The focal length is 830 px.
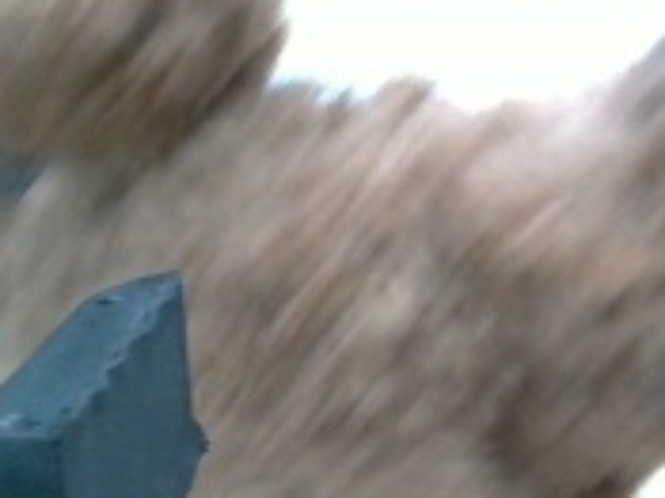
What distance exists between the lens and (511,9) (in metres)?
0.487

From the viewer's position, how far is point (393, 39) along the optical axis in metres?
0.461

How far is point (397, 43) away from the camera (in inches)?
18.02

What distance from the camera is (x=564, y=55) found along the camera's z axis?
1.420ft
